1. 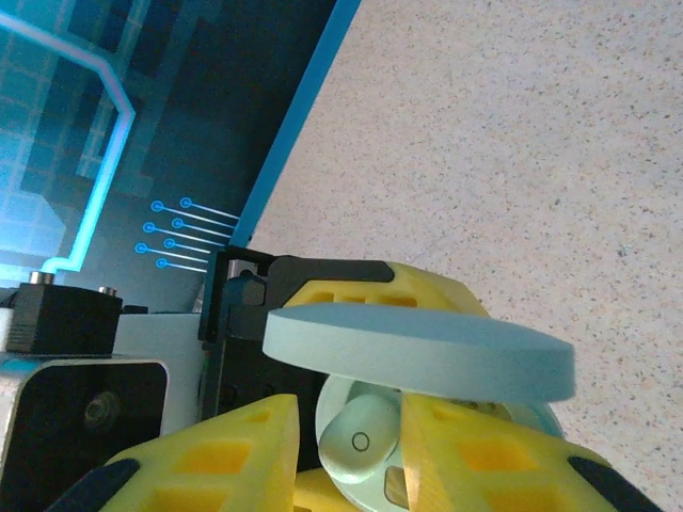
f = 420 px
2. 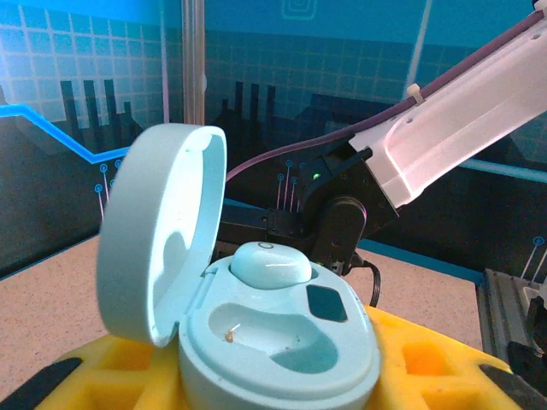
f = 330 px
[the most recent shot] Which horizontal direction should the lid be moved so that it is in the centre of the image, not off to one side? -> right
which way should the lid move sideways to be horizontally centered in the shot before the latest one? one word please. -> left
